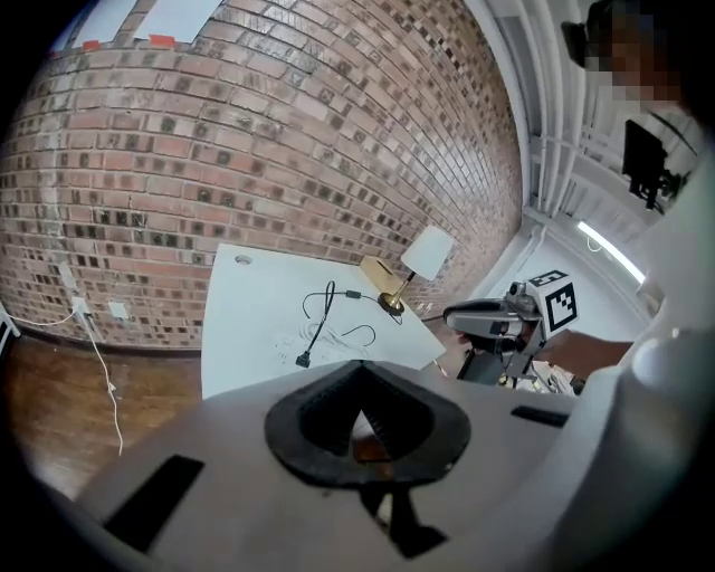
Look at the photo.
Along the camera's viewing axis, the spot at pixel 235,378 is 237 millimetres out.
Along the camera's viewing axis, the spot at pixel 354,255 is 885 millimetres out.
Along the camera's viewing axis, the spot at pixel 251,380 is 252 millimetres out.
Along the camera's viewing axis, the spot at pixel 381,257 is 1012 millimetres out.
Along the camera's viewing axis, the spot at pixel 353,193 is 659 millimetres out.
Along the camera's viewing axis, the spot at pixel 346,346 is 417 millimetres out.
